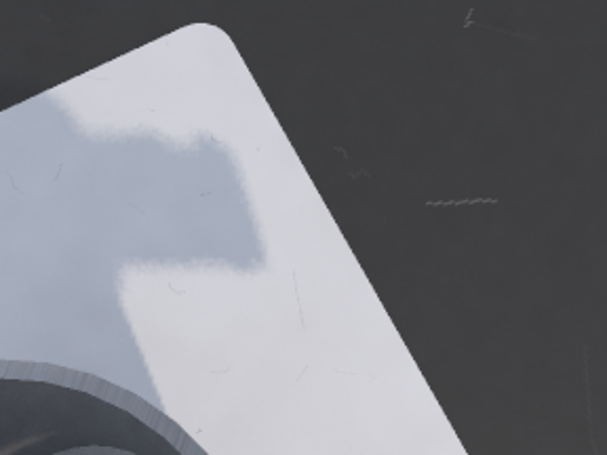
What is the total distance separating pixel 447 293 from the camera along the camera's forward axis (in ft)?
0.634

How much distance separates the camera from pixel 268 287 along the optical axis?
189 millimetres

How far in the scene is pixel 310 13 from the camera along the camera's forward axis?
214 mm

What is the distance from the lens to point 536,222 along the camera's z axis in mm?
201

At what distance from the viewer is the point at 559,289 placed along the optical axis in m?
0.196

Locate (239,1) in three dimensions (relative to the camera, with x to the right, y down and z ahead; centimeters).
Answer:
(-2.0, -6.9, 21.3)

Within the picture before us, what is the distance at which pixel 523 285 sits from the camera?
19.6cm

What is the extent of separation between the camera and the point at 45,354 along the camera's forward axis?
0.585ft

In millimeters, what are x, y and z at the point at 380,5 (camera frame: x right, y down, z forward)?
(23, -68, 216)

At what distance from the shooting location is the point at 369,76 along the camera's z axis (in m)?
0.209

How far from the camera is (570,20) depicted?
22.0 cm
